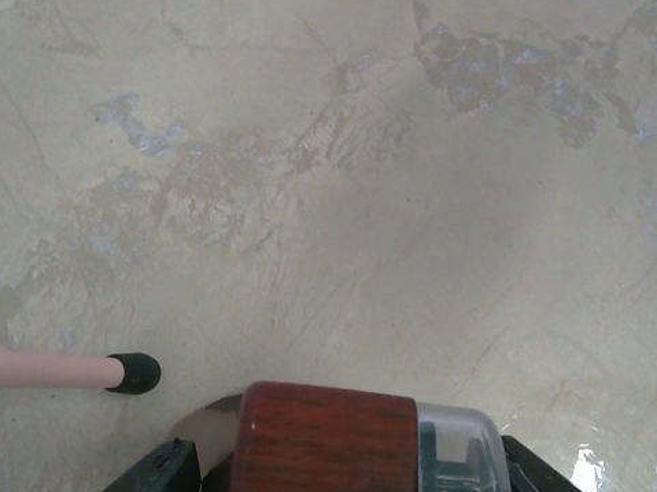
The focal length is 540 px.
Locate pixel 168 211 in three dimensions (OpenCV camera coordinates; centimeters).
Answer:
(-9.3, -1.9, 31.1)

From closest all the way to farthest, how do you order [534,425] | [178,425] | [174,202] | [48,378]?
[48,378] → [178,425] → [534,425] → [174,202]

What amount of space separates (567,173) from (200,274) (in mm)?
253

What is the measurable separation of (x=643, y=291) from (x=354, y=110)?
0.219m

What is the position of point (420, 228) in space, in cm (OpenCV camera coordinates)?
(5.6, -1.1, 32.9)

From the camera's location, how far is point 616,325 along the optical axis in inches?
12.36

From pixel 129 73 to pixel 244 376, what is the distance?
22.0 cm

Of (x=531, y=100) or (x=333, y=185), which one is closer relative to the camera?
(x=333, y=185)

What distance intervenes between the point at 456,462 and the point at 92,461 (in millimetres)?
216

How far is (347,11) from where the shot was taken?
42.0 centimetres

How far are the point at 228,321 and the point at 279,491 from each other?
213 mm

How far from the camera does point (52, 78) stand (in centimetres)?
34.9

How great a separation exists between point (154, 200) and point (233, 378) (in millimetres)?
117

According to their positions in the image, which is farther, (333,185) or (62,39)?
(62,39)

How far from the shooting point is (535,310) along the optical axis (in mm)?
311

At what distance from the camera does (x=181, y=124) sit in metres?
0.345

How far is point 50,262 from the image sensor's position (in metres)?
0.286

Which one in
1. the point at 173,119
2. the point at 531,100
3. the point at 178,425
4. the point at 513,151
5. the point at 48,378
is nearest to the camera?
the point at 48,378

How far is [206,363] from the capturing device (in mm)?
270

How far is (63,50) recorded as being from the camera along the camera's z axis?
0.363 m

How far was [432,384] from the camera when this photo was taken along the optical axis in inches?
11.05

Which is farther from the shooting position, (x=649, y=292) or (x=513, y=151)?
(x=513, y=151)

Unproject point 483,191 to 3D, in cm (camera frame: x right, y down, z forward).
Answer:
(10.1, -3.5, 35.0)
